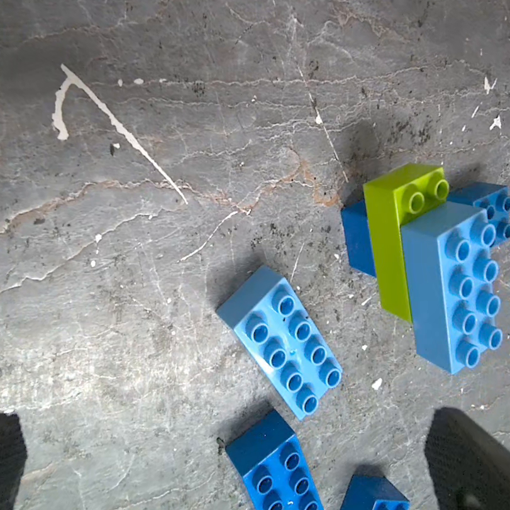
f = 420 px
**Question:** Which would a vertical shutter slit moving right-to-left across the frame expose first, the lime-green long lego brick at pixel (x=412, y=190) or the small blue brick at pixel (x=270, y=321)?
**Answer:** the lime-green long lego brick

**Question:** Turn this photo 90° to the right: does the long blue brick at pixel (x=487, y=195) end up below or above the small blue brick at pixel (x=270, y=321)?
**Answer:** below

